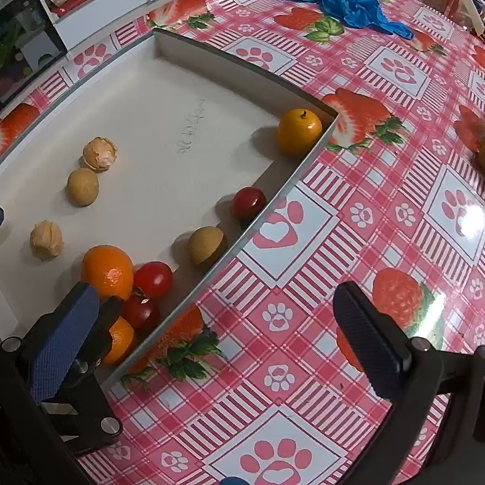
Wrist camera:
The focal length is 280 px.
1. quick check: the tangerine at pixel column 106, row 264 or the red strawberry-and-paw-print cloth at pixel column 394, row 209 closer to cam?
The tangerine.
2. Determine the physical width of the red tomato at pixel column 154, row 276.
Roughly 2.2 centimetres.
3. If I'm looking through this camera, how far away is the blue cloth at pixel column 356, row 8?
Roughly 27.6 centimetres.
